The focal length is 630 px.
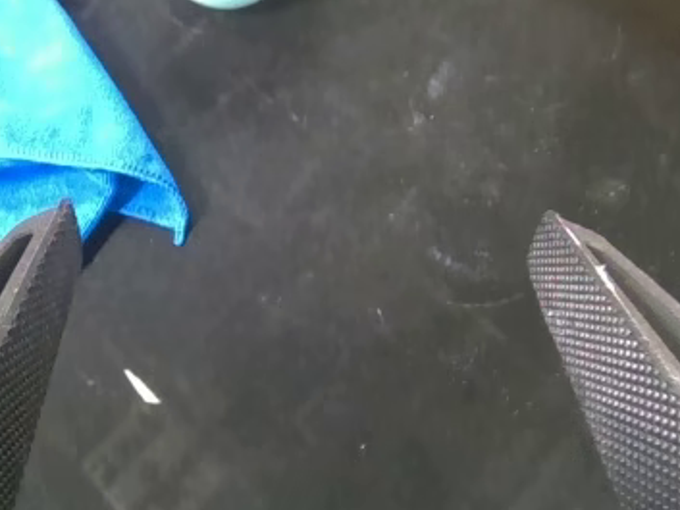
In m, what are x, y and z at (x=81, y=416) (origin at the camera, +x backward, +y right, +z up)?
(-0.261, -0.113, -0.071)

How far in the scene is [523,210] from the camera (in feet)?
0.838

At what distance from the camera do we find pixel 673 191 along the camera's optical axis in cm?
24.9

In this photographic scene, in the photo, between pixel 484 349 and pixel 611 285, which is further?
pixel 484 349

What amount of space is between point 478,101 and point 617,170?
59 millimetres

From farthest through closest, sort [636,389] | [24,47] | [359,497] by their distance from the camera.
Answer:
[24,47] → [359,497] → [636,389]

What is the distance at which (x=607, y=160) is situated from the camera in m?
0.255

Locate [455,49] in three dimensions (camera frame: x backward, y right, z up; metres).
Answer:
(-0.275, 0.048, 0.088)

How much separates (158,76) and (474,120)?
0.484 ft

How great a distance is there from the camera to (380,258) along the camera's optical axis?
0.848 feet

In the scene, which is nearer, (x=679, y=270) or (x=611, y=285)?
(x=611, y=285)

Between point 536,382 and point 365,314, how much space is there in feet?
0.221

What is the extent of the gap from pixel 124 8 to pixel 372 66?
133mm

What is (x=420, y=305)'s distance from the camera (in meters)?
0.252

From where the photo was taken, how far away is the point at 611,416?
0.103 metres

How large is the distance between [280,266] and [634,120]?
150 mm

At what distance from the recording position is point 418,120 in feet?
0.884

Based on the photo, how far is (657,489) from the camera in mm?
91

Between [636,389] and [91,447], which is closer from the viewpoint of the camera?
[636,389]

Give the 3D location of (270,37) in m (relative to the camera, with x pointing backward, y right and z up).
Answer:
(-0.289, -0.033, 0.101)

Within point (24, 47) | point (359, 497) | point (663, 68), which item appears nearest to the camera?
point (359, 497)

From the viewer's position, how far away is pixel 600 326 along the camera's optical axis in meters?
0.108

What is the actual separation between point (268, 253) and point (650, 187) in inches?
5.85
